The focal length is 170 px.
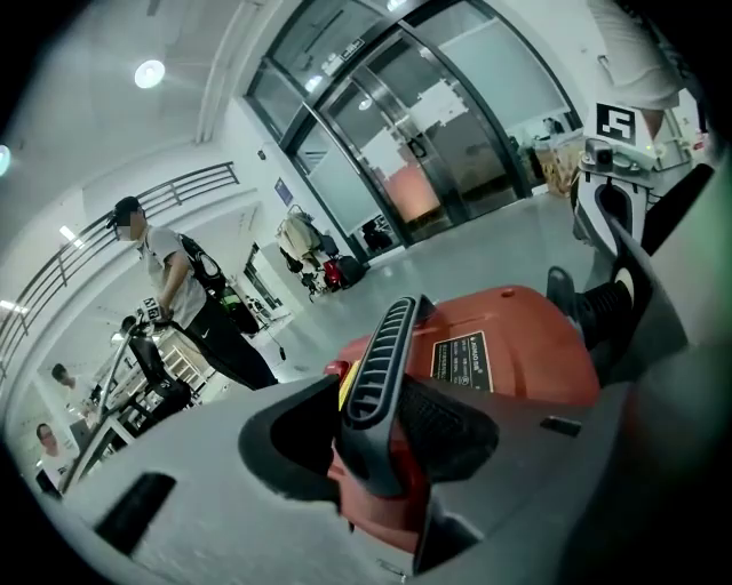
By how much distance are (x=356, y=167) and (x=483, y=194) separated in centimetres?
167.9

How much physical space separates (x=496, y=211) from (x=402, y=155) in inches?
52.08

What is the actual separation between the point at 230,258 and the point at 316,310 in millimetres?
4453

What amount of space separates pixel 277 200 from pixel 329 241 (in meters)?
1.540

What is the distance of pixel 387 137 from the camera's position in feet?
5.659

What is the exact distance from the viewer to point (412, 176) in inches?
75.18

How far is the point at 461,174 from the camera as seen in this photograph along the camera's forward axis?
1.621 m

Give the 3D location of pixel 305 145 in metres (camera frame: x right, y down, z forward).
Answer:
(-1.001, -2.450, 2.305)

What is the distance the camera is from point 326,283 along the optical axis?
2.881 m

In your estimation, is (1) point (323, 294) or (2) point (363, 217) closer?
(2) point (363, 217)

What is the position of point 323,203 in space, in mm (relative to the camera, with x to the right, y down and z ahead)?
(-747, -1536, 2804)

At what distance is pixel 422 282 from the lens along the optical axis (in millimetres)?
1277

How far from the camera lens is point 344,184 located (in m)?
2.435

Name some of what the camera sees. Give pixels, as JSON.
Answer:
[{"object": "vacuum handle", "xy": [384, 344]}]

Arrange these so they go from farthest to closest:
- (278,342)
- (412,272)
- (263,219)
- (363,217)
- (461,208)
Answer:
(263,219), (363,217), (278,342), (461,208), (412,272)

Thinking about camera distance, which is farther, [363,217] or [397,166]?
[363,217]

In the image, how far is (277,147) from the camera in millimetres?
2337

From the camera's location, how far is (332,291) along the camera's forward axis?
3.083 meters
